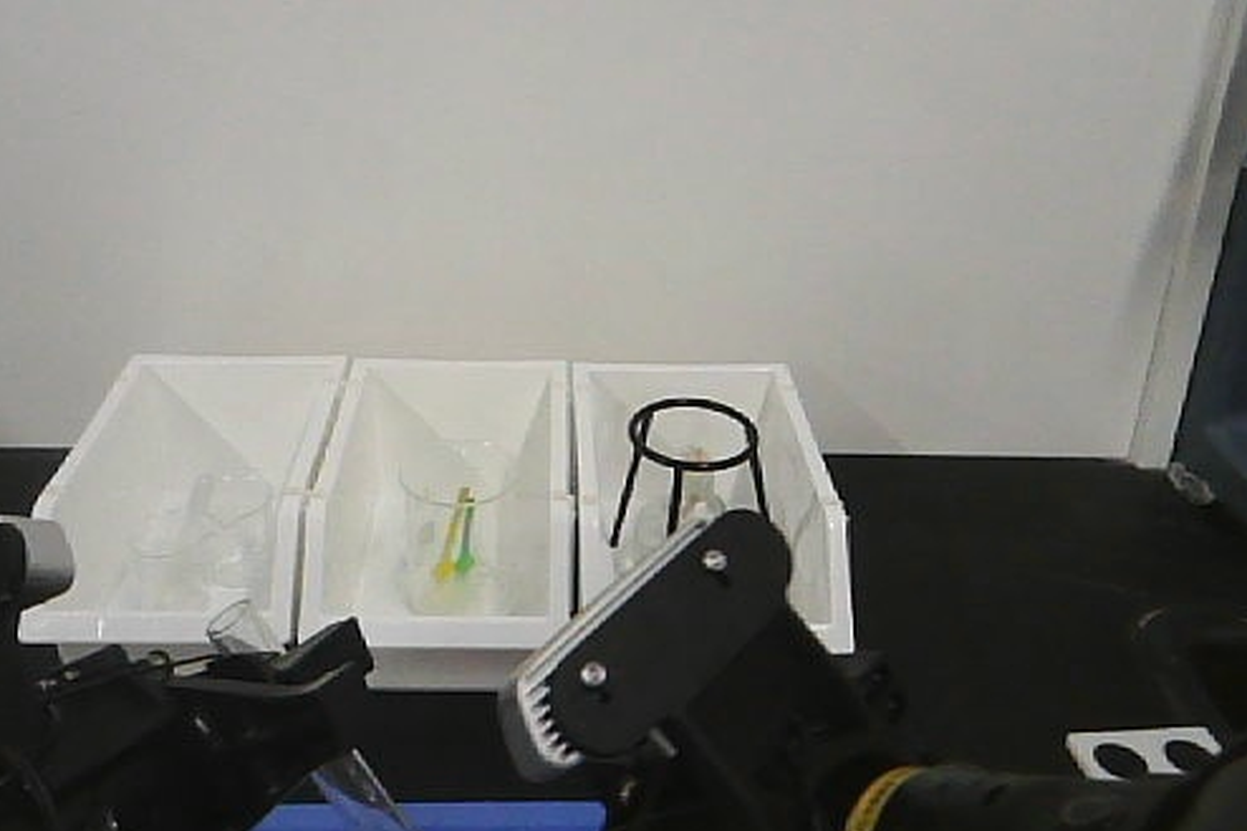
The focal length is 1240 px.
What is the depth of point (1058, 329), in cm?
94.6
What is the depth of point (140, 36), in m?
0.87
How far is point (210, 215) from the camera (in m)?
0.91
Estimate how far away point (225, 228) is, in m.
0.92
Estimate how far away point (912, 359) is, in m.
0.95
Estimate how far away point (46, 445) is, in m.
1.00
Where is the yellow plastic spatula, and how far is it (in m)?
(448, 564), 0.824 m
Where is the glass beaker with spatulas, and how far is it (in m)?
(455, 536), 0.815 m
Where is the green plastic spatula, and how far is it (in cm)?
(465, 561), 82.8 cm
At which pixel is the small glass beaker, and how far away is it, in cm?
(185, 534), 87.9 cm
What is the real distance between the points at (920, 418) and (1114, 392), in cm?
15.2
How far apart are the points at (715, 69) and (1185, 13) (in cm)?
32.0
